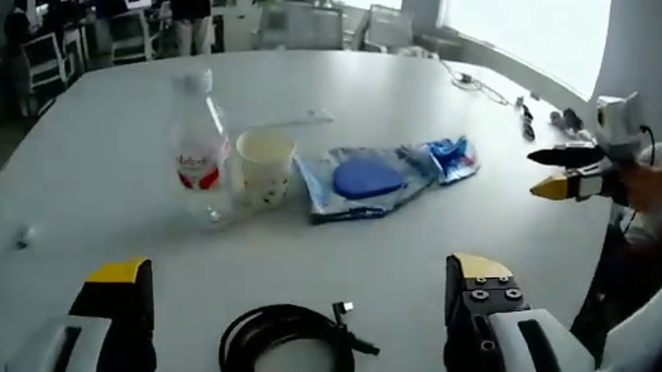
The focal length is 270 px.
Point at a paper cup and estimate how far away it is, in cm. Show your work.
Location: (267, 151)
Endpoints: (265, 130), (265, 207)
Apparent size = 207 - 130 = 77 px
Physical size ≈ 9.3 cm
Distance = focal length * physical size / apparent size = 270 * 9.3 / 77 = 32.6 cm
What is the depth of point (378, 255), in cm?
27.3
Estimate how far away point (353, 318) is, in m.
0.209
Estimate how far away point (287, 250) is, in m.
0.276
